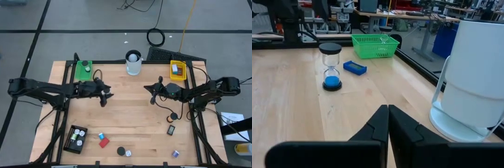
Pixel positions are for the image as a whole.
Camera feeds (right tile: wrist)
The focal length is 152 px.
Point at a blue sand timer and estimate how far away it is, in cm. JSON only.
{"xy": [331, 67], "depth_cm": 33.1}
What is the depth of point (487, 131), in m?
0.268
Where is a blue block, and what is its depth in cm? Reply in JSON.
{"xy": [355, 68], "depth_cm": 42.1}
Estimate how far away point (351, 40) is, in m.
0.624
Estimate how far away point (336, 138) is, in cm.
24.6
